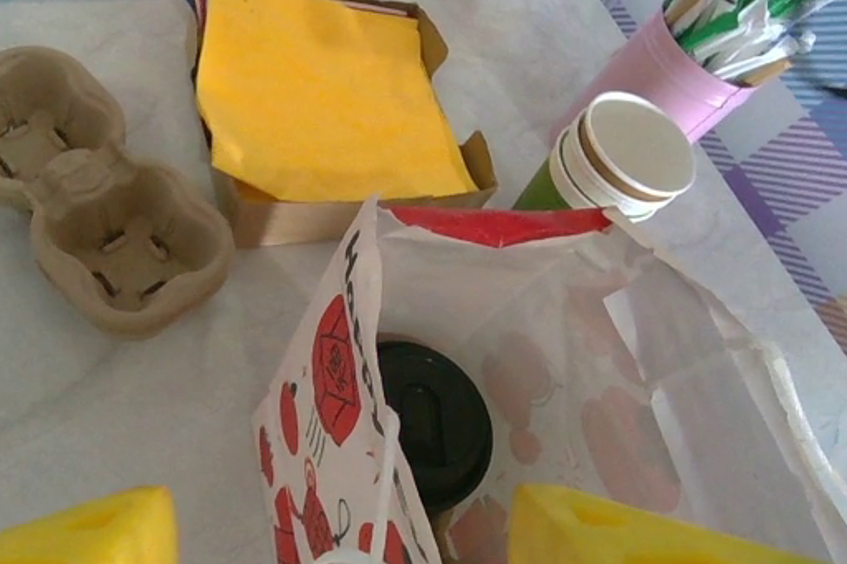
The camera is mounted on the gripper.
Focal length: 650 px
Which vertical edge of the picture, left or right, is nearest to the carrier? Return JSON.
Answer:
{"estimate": "left"}
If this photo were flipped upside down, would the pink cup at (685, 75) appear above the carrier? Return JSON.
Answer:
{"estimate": "no"}
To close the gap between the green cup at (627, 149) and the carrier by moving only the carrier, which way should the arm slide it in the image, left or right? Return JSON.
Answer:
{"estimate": "right"}
